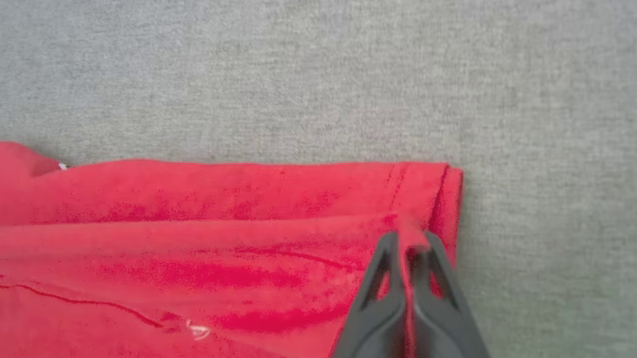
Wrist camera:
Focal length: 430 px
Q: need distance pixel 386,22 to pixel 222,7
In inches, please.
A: 3.2
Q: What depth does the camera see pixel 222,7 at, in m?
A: 0.212
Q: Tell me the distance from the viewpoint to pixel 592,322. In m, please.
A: 0.119
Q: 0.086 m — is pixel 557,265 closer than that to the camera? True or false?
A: False
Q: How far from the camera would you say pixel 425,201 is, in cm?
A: 14.1
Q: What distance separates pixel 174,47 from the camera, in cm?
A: 21.7
